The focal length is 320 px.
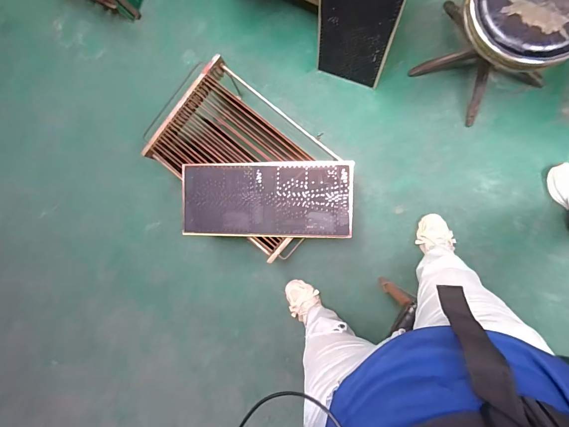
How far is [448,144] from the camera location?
1.12 meters

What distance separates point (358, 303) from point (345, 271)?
0.12 m

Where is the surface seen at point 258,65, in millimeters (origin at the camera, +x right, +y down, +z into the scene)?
(-98, -552, 1200)

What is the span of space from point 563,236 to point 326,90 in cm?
93.2

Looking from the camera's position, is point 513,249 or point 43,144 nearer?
point 513,249

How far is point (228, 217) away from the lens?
1.02 m

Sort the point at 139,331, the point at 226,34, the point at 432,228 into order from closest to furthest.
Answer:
1. the point at 432,228
2. the point at 226,34
3. the point at 139,331

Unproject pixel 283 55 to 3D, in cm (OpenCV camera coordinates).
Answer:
(-0.5, -58.5, 119.1)

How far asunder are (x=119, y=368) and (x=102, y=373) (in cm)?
7.9

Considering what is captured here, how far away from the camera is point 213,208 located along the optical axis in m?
1.02

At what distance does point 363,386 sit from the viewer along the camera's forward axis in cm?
33.1

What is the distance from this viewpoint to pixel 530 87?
1.06m

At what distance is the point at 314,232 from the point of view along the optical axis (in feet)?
3.18

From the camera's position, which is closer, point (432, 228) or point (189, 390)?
point (432, 228)

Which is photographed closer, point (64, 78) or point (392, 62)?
point (392, 62)

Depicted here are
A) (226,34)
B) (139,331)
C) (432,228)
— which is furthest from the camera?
(139,331)

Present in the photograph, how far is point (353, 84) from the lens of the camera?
1143mm

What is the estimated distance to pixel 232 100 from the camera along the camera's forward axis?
1045mm

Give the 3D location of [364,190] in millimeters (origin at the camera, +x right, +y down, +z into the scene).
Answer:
(283, -81, 1129)

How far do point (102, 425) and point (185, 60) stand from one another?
1527 millimetres

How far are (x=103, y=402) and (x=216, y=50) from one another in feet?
4.93

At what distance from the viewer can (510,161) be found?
1.09m

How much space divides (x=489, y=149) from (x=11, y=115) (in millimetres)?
1797
